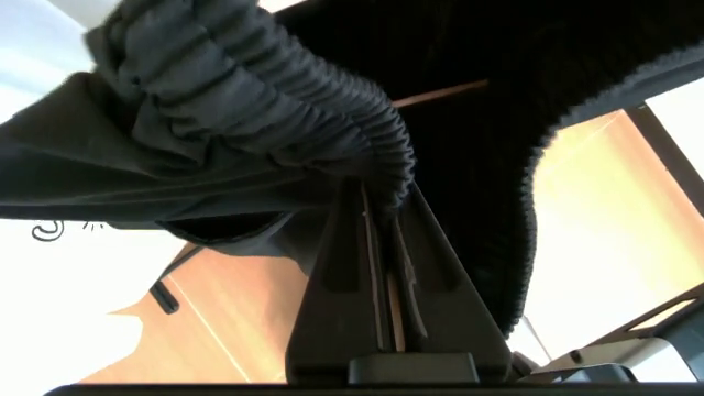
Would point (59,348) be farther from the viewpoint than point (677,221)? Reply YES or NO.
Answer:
NO
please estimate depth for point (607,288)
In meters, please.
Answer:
I'd say 1.29 m.
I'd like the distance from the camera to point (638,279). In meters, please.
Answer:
The camera is 1.29 m from point (638,279).
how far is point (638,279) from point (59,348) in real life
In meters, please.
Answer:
1.64 m or so.
